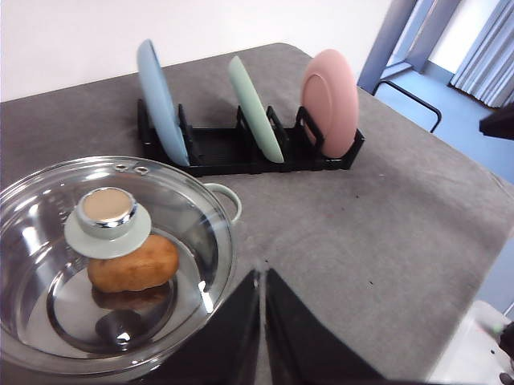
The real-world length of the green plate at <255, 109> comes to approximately 19 centimetres.
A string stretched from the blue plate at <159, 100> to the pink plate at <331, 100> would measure 28 centimetres.
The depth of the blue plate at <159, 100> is 51 centimetres.
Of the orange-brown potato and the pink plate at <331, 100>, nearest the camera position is the orange-brown potato.
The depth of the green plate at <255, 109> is 58 centimetres.
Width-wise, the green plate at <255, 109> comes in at 3 centimetres.
